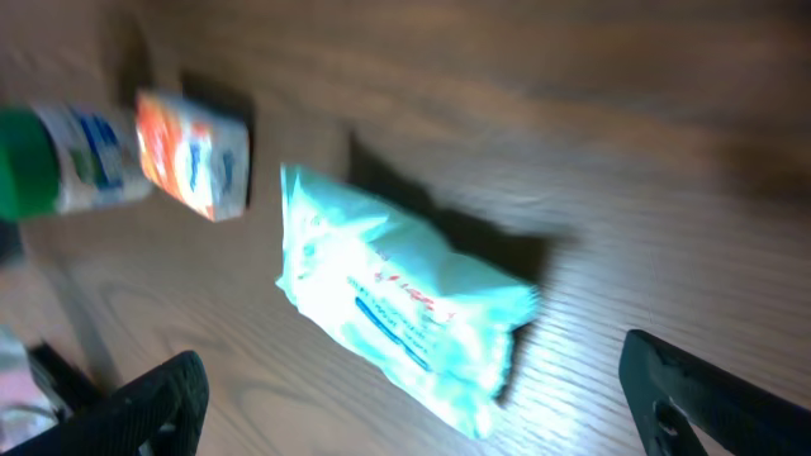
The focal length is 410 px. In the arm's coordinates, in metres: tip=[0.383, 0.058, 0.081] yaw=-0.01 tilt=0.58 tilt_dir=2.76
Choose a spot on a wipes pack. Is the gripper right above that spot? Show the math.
Wipes pack: at (415, 304)
Going straight down, the gripper lands at: (494, 290)
Gap right in the picture ~ -0.028 m
Gap up in the picture ~ -0.009 m
Picture right, in the arm's axes = (cos(yaw), sin(yaw)) = (cos(-0.01), sin(-0.01)) = (1.000, -0.010)
Picture up, in the arm's axes = (-sin(yaw), cos(yaw)) = (0.010, 1.000)
Move = gap right * picture right + gap up * picture up = -0.028 * (1.000, -0.010) + (-0.009) * (0.010, 1.000) = (-0.028, -0.009) m
Target = tip + move = (0.383, 0.058) + (-0.028, -0.009) = (0.355, 0.049) m
Distance to move = sqrt((-0.028)**2 + (-0.009)**2) = 0.029 m
Lined up (within 0.02 m)? 0.029 >= 0.02, so no
